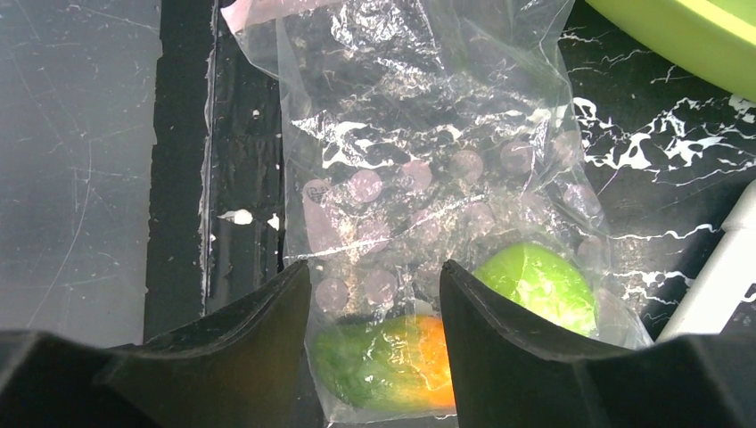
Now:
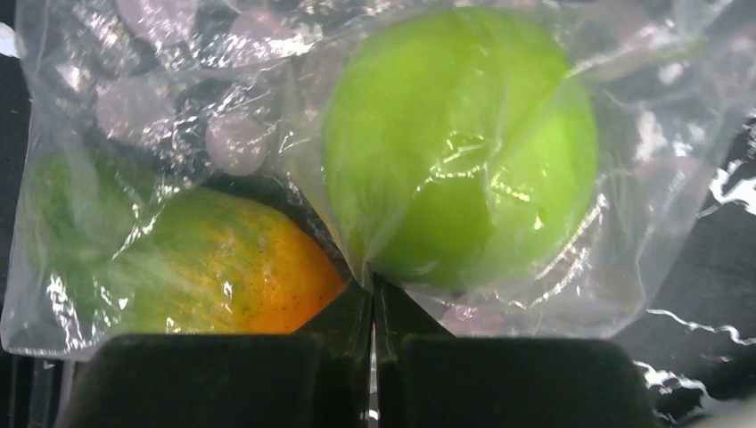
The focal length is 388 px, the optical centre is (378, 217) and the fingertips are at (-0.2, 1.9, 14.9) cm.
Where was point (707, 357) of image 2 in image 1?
[669, 253]
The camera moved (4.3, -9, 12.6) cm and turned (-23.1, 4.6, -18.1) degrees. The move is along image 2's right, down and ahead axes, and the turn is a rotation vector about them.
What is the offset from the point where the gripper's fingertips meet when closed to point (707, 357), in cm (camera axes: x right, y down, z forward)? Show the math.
In image 1: (669, 253)
Lens distortion: small
Corrected for the turn = (669, 253) rotated by (23.1, -4.6, 18.1) degrees = (623, 179)
Parallax in y = 179 − 357 = -178 px
Pixels from centre = 179 − 217 = -38 px
Depth = (focal length × move down − pixels from centre × move ahead) ÷ parallax = (388 × (-9) − (-38) × 12.6) ÷ (-178) = (-3492 − (-478.8)) ÷ (-178) = -3013.2 ÷ (-178) = 16.9 cm
Right of the camera ≈ 14.5 cm
Down from the camera ≈ 6.1 cm
From the fingertips = (right, down, depth) − fingertips = (14.5, 6.1, 16.9) − (-0.2, 1.9, 14.9) = (14.7, 4.2, 2.0) cm
If I closed now, would that point be between the fingertips? no
